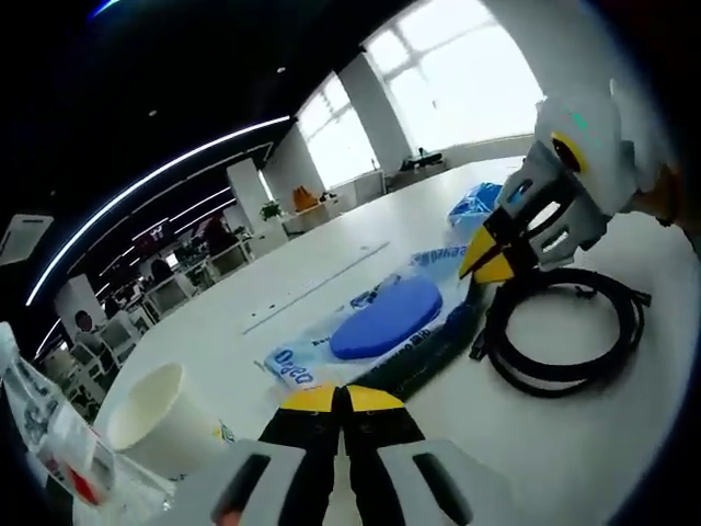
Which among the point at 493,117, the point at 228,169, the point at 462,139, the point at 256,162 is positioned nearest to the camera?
the point at 493,117

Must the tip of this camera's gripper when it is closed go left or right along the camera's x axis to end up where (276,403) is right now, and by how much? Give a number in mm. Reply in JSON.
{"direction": "left", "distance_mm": 56}

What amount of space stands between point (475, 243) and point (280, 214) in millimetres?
3679

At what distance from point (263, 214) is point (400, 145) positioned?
7.617 feet

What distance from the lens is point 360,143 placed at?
3.055 metres

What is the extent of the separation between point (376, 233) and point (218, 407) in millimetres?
448

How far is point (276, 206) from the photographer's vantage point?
3448mm

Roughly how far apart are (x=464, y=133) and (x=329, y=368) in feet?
8.190

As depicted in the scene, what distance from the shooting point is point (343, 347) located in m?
0.173

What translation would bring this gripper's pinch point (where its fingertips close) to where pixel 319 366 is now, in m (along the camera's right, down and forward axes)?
(-0.018, 0.014, 0.038)

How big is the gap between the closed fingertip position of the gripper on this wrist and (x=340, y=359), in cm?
4.8

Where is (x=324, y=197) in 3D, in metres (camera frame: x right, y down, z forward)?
(-0.351, -1.255, 3.445)

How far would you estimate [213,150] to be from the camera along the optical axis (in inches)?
143.56

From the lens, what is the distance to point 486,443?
0.080 m

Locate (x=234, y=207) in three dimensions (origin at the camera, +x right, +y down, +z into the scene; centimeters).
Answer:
(-286.3, -181.4, 524.6)

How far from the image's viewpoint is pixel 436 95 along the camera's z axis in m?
1.716

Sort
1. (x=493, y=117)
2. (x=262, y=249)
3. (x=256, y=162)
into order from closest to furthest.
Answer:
(x=493, y=117) → (x=262, y=249) → (x=256, y=162)

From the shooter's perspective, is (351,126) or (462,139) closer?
(462,139)

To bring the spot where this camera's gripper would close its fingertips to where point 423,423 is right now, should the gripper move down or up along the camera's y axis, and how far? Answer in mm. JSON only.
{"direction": "down", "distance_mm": 32}

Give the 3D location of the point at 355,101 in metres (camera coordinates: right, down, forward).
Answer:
(0.112, -2.462, 2.539)

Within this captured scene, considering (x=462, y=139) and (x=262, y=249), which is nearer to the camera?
(x=462, y=139)

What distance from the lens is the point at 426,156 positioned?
197.3cm

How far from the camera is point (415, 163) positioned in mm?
2044

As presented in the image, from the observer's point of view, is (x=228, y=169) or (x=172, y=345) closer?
(x=172, y=345)

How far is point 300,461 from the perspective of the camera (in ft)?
0.165

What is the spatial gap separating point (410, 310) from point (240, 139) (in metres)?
5.307

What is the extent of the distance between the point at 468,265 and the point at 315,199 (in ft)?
11.002
